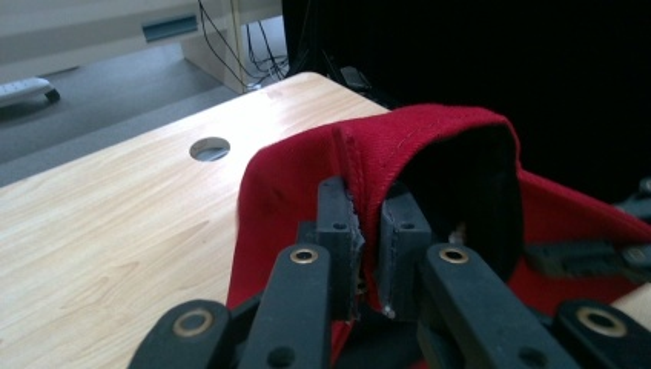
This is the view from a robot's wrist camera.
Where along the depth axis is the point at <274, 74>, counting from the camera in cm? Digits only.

158.6

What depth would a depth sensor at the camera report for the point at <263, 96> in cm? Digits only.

51.6

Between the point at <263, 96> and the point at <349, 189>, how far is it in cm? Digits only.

45.0

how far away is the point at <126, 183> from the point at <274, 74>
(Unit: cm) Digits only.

132.5

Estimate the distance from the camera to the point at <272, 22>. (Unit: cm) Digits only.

167.3

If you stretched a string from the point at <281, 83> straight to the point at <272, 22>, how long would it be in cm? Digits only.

131.4

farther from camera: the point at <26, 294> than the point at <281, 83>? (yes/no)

No.

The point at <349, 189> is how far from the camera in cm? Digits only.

10.1

